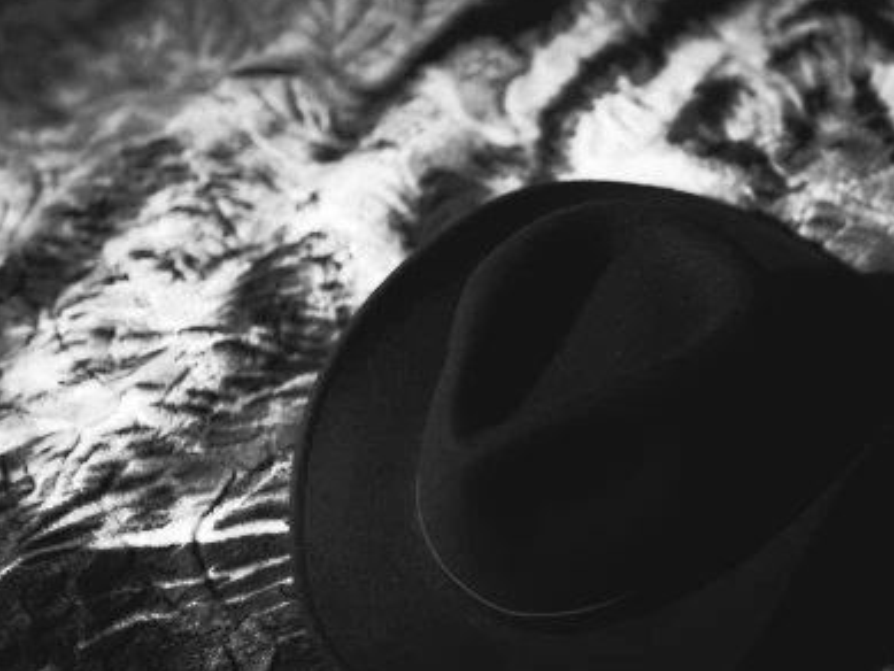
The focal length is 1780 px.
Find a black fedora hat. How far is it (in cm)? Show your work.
Location: (587, 463)
Edge pixels: (329, 656), (844, 265)
Size in pixels = sqrt((844 - 329)**2 + (656 - 265)**2) = 647 px
Physical size ~ 28.9 cm
Depth = focal length * physical size / size in pixels = 1780 * 28.9 / 647 = 79.5 cm
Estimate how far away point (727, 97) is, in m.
1.092
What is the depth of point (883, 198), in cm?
101.8
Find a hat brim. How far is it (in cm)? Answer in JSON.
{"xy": [447, 626], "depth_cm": 82.4}
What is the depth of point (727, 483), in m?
0.770
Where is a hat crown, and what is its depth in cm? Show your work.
Location: (607, 412)
Edge pixels: (502, 610), (704, 224)
Size in pixels = sqrt((704 - 502)**2 + (610 - 224)**2) = 436 px
Physical size ~ 18.8 cm
Depth = focal length * physical size / size in pixels = 1780 * 18.8 / 436 = 76.8 cm
